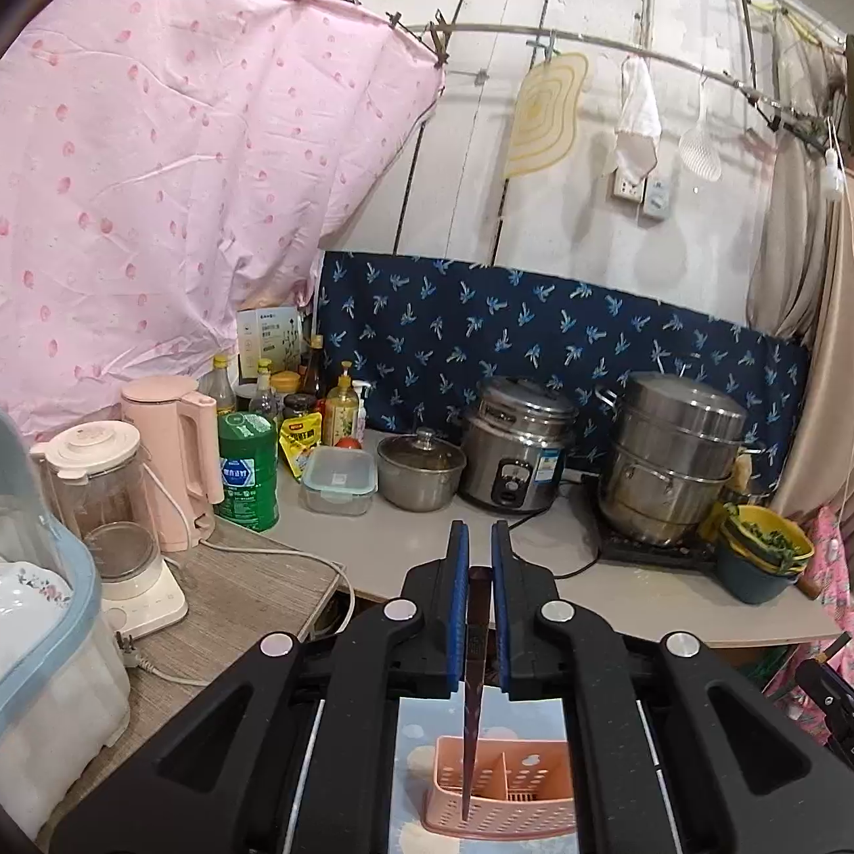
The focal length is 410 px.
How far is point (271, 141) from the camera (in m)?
0.62
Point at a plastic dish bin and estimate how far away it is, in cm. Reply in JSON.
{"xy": [341, 475], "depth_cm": 75.3}
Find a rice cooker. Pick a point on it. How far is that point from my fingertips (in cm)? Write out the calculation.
Where the fingertips would meet: pixel (479, 531), depth ≈ 13.1 cm
Rice cooker: pixel (516, 443), depth ≈ 80.9 cm
Ahead = object depth − fingertip depth = 80.9 − 13.1 = 67.8 cm
Right of the fingertips ≈ 7.4 cm
Down from the fingertips ≈ -0.1 cm
Total distance = √(ahead² + right² + down²) = √(67.8² + 7.4² + (-0.1)²) = 68.2 cm
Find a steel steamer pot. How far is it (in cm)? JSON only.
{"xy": [676, 431], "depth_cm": 68.2}
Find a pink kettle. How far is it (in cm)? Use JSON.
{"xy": [173, 416], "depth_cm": 42.9}
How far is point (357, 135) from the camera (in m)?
0.80
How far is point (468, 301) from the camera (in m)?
1.01
